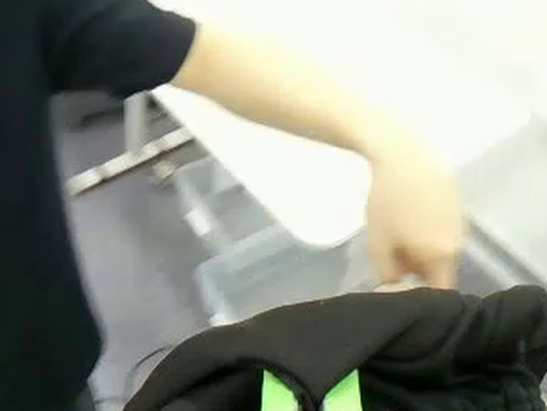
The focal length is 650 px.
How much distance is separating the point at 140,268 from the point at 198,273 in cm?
25.1

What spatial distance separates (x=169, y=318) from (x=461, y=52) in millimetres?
1186

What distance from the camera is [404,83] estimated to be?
1.26 meters

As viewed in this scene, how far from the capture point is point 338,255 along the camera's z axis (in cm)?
201.5

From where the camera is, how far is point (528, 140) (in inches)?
72.25

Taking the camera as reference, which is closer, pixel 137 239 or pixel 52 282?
pixel 52 282

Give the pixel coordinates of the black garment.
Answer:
[454, 349]

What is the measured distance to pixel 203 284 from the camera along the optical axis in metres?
1.79

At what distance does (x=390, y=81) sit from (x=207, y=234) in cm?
86.0

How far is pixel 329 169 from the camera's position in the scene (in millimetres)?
1076

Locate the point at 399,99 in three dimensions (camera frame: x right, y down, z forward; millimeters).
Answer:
(242, -204, 1226)

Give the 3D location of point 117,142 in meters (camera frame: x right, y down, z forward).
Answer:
(-0.563, -0.223, 2.285)

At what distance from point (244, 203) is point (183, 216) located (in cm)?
21.3

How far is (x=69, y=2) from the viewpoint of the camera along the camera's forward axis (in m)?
0.55

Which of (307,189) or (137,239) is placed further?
(137,239)

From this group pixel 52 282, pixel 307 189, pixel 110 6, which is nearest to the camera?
pixel 110 6

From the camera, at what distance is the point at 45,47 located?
0.56 m

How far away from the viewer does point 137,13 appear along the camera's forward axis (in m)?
0.58
